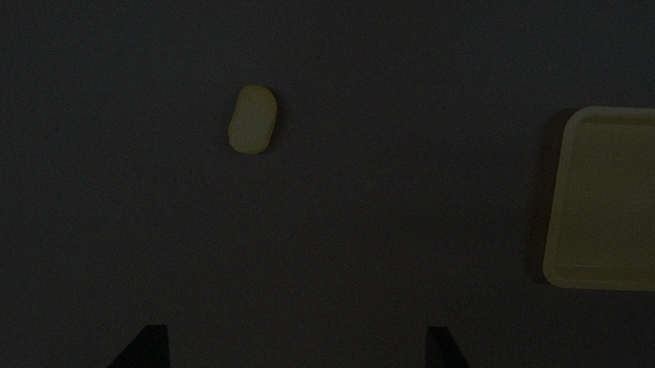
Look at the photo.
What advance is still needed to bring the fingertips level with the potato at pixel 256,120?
Approx. 0.409 meters.
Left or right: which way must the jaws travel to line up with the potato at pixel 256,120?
It's left for the potato at pixel 256,120.
